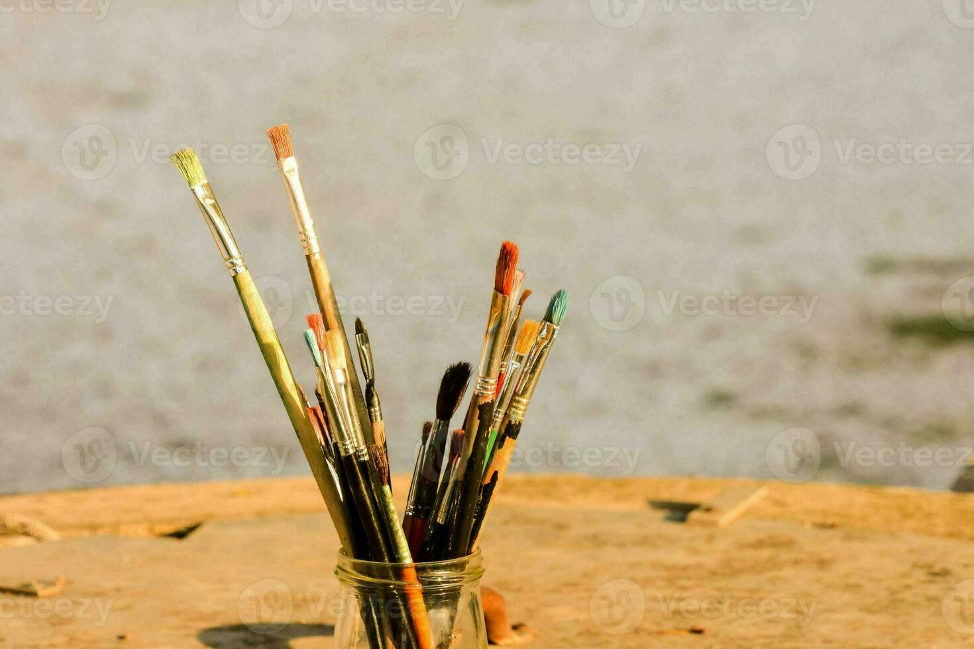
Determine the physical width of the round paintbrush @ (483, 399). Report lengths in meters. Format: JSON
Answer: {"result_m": 0.009}
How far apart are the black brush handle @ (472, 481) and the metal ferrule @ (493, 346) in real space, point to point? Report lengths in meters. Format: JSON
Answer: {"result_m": 0.061}
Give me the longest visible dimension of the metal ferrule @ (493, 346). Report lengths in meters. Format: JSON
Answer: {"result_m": 0.047}
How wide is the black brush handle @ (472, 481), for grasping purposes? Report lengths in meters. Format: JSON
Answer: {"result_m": 0.008}
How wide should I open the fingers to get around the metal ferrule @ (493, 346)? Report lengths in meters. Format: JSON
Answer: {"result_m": 0.008}
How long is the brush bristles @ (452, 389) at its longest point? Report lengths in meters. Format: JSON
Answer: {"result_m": 0.028}
